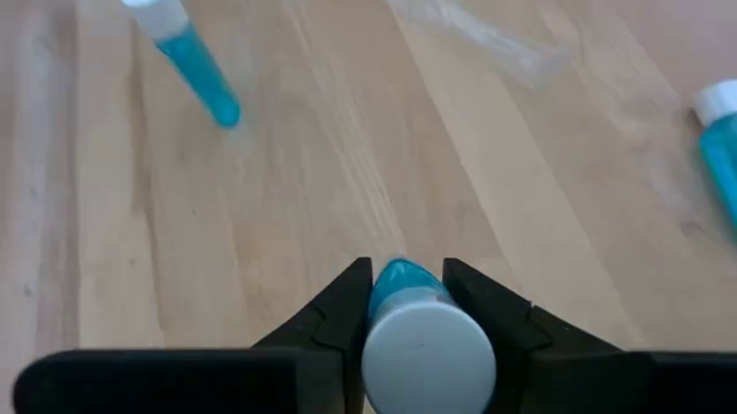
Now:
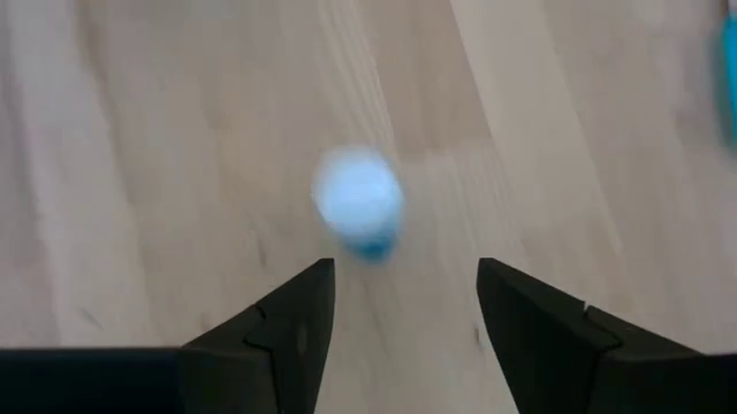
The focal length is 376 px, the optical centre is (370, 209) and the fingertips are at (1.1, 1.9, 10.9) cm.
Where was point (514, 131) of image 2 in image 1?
[517, 236]
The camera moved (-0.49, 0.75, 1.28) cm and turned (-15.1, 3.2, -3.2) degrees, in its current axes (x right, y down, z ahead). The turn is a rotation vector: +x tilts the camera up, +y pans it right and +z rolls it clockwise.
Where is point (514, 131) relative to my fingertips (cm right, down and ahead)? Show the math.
Match in image 1: (517, 236)
Lens distortion: small
With the camera's turn undone = (517, 236) rotated by (15.1, -3.2, 3.2) degrees = (496, 144)
Shift in x = 496 - 514 = -18 px
Pixels from centre = 496 - 370 = 126 px
Depth = (focal length × move right - pixels from centre × move ahead) / shift = (376 × (-0.49) - 126 × 1.28) / (-18) = (-184.24 - 161.28) / (-18) = -345.52 / (-18) = 19.2 cm
Right of the camera = (x - centre x) × depth / focal length = (514 - 370) × 19.2 / 376 = 7.4 cm
Down from the camera = (y - centre y) × depth / focal length = (131 - 209) × 19.2 / 376 = -4.0 cm
Offset = (right, down, depth) - fingertips = (7.4, -4.0, 19.2) - (1.1, 1.9, 10.9) = (6.3, -5.9, 8.3) cm
Between the fingers? no
